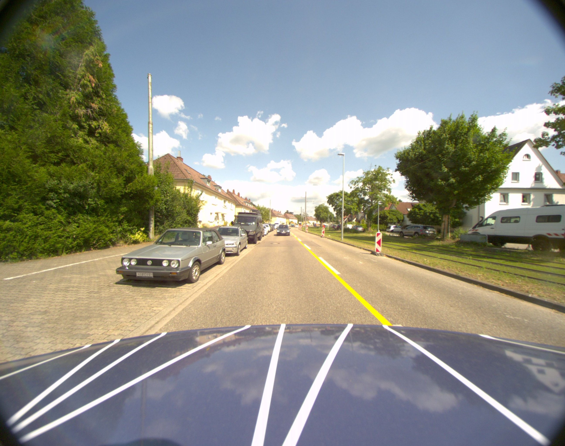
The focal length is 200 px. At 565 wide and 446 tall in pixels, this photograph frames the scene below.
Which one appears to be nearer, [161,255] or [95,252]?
[161,255]

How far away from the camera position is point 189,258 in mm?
5082

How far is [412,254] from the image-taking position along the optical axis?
11.4m

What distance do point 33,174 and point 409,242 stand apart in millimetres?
24179

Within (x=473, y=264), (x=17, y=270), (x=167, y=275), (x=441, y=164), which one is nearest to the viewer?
(x=167, y=275)

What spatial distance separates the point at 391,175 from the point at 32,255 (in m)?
41.2

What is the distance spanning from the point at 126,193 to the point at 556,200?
4632 cm

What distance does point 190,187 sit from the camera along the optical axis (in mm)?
23764

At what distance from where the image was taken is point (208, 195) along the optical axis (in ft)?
96.8

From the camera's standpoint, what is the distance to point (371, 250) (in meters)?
12.2

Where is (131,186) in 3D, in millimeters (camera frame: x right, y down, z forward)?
(-7574, -1953, 9897)

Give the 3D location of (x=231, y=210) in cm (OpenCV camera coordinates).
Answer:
(-1120, -316, 4258)

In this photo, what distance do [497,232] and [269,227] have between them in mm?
26257

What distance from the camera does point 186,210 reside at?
1903 centimetres

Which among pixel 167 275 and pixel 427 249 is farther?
pixel 427 249

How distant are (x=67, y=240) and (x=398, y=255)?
15.0 metres

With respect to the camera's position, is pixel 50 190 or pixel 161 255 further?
pixel 50 190

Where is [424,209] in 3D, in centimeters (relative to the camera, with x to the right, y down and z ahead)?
(2310, -263, 3256)

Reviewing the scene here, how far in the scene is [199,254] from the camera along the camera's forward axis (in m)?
5.58

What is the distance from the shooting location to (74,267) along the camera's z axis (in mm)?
6485

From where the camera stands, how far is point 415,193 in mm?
19941

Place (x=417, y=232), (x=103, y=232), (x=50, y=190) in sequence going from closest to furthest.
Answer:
(x=50, y=190)
(x=103, y=232)
(x=417, y=232)

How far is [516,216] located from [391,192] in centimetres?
2544
